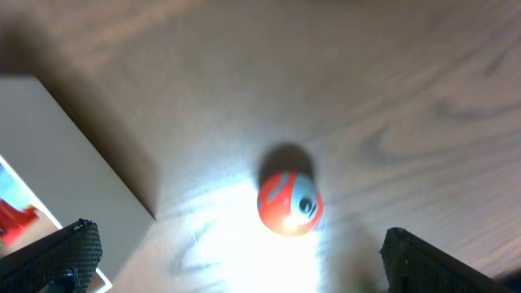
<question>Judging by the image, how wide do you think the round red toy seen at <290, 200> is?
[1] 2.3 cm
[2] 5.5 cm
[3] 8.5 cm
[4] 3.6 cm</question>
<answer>2</answer>
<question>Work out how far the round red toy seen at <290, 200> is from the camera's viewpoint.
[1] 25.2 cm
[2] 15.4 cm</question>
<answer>1</answer>
